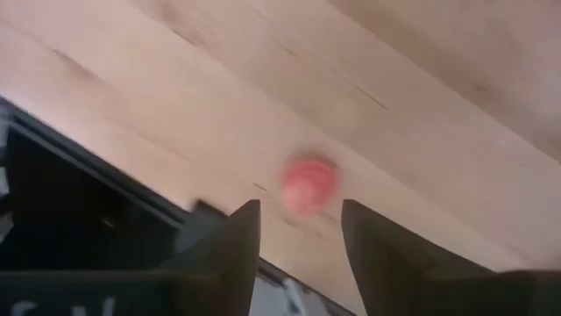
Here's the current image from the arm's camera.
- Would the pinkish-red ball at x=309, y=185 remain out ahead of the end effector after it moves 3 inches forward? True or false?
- false
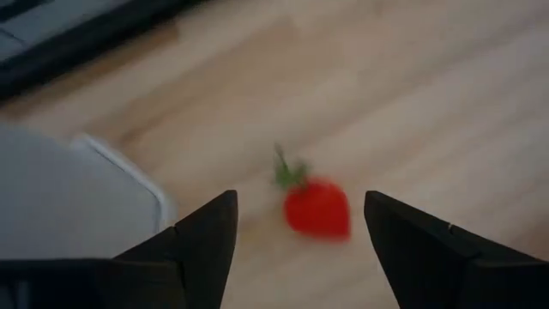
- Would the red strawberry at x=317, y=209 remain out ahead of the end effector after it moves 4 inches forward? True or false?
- false
